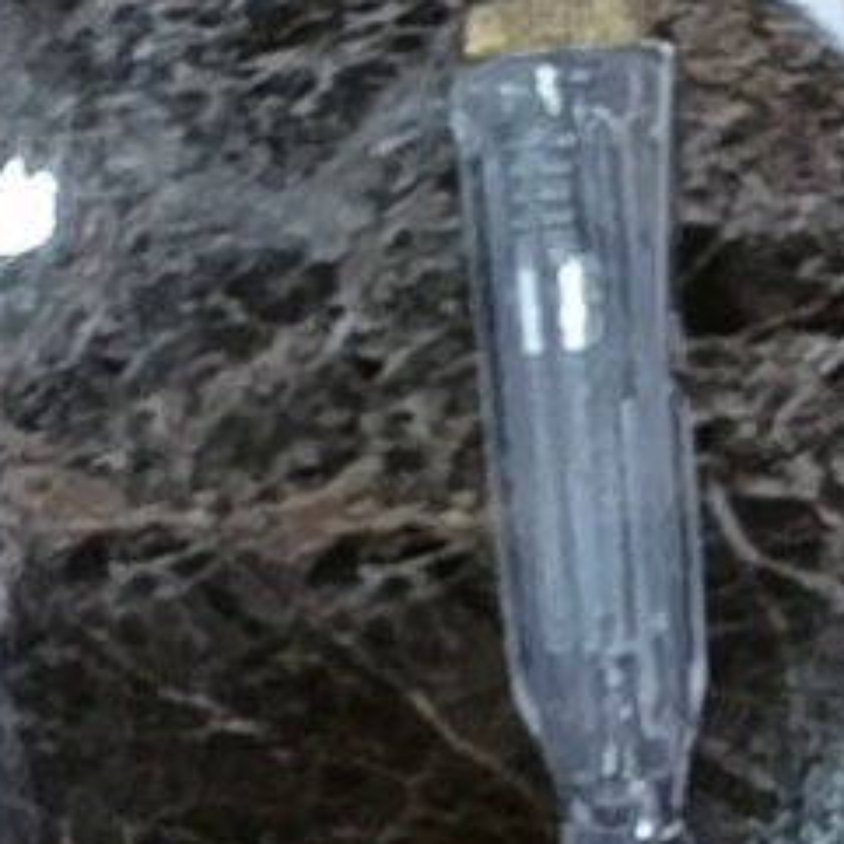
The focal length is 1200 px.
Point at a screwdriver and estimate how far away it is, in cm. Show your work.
Position in the image: (579, 460)
Opposite edges: (502, 599), (701, 588)
Apparent size = sqrt((701 - 502)^2 + (599 - 588)^2) = 199 px
True size ≈ 1.5 cm
Distance from the camera = focal length * true size / apparent size = 1200 * 1.5 / 199 = 9.0 cm
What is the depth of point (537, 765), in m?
0.093
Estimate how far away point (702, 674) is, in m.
0.089
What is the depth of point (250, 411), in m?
0.089
